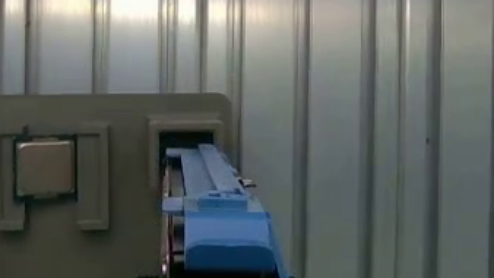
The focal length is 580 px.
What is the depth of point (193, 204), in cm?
13.7
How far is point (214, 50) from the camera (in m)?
0.346
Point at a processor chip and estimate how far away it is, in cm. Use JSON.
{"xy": [44, 166], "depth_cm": 32.6}
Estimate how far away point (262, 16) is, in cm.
34.7
